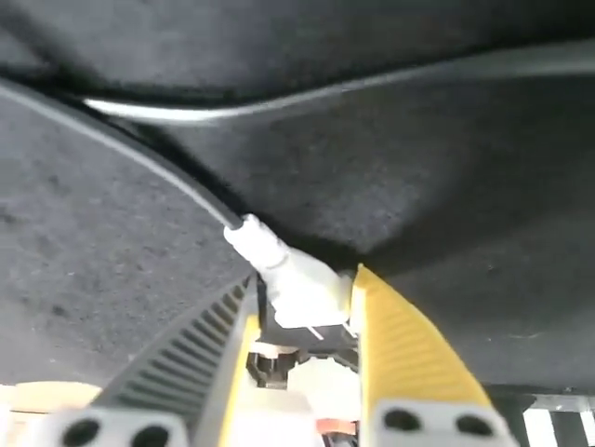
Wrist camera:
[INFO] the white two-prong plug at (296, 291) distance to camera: 11.4 cm
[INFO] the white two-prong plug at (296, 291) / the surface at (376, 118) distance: 5.3 cm
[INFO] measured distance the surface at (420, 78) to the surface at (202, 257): 8.3 cm
